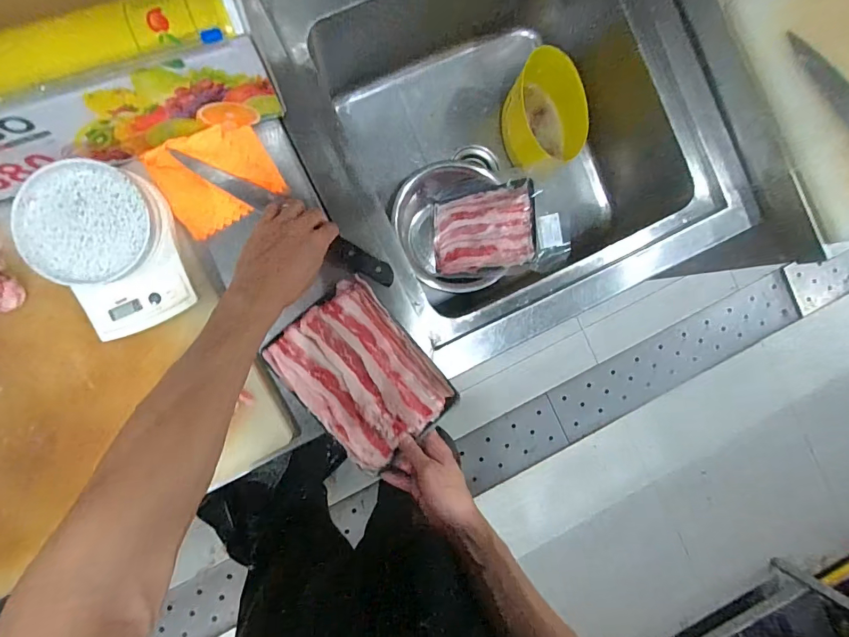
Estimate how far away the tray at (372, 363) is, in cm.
54.6
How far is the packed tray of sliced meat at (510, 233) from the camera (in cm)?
82.9
